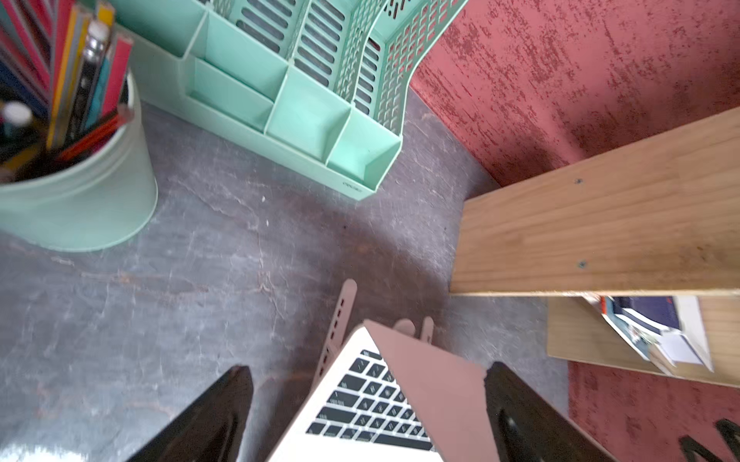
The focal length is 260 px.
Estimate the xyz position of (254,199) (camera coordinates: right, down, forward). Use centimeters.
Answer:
(-13.9, -3.4, 32.1)

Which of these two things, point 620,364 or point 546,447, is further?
point 620,364

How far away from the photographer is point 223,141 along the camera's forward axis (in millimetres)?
312

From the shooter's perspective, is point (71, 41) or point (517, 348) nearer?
point (71, 41)

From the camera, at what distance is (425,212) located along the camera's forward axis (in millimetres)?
494

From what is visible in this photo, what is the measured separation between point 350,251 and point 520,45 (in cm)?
44.1

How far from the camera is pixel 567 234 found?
36.7 cm

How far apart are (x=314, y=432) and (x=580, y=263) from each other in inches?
14.53

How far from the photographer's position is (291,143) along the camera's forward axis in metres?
0.333

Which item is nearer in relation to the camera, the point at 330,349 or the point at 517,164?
the point at 330,349

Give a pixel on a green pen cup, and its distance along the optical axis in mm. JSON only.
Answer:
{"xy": [76, 200], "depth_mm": 139}

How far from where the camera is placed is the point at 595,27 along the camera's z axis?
0.395m

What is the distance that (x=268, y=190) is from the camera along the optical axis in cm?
33.2

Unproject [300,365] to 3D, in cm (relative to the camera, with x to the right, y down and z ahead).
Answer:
(-8.1, 15.5, 31.4)

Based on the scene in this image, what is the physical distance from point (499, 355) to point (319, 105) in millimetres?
561

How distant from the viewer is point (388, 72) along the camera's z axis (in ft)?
1.504

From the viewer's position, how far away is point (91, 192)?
14.1 centimetres

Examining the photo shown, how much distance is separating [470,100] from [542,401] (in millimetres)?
594

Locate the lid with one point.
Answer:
[440, 395]
